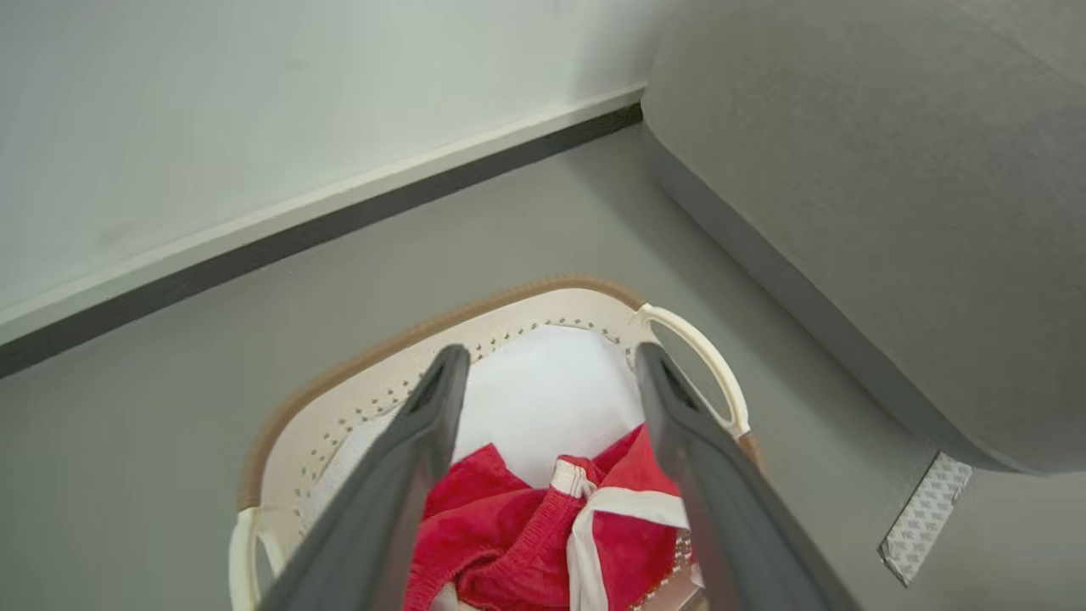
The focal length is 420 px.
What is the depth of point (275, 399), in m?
0.398
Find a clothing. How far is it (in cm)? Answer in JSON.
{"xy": [517, 535], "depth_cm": 27.1}
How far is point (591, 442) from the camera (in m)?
0.346
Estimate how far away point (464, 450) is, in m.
0.328
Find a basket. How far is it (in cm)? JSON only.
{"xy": [355, 390], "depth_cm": 28.6}
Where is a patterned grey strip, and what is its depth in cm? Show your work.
Pixel: (925, 518)
Endpoints: (904, 506), (942, 529)
Size in the image = sqrt((942 - 904)^2 + (529 - 506)^2) = 44 px
Actual size ≈ 4.8 cm
Depth = focal length * actual size / size in the image = 420 * 4.8 / 44 = 45.8 cm
